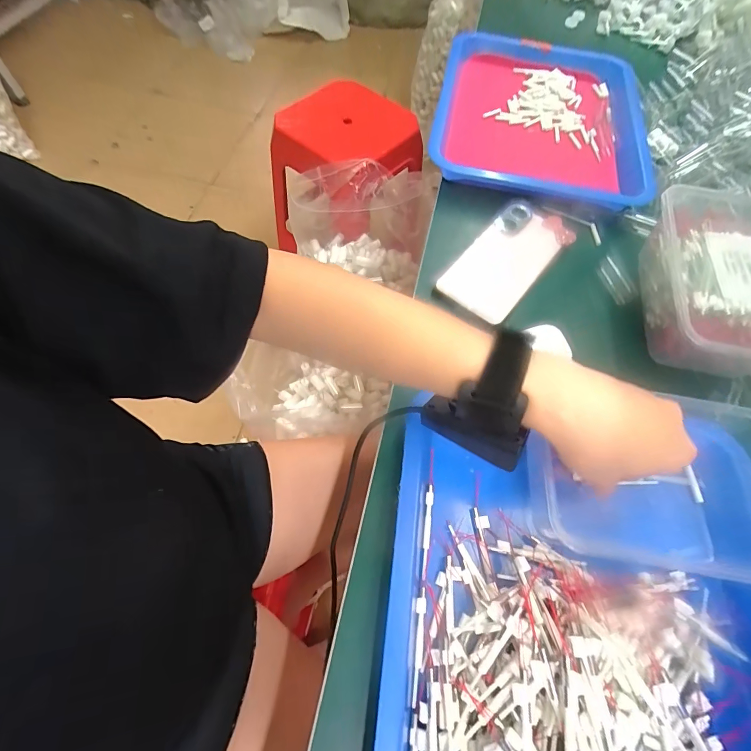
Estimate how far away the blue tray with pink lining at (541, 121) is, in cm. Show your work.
Edge pixels: (430, 127), (653, 168)
Actual span across the view ~ 31.8 cm
Apparent span = sqrt((653 - 430)**2 + (168 - 127)**2) = 227 px
Focal length ~ 380 px
Depth = focal length * actual span / apparent span = 380 * 31.8 / 227 = 53.2 cm
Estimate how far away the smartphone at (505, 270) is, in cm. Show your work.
Edge pixels: (553, 214), (466, 310)
Actual span across the view ~ 14.3 cm
Apparent span = sqrt((553 - 466)**2 + (310 - 214)**2) = 130 px
Depth = focal length * actual span / apparent span = 380 * 14.3 / 130 = 41.8 cm
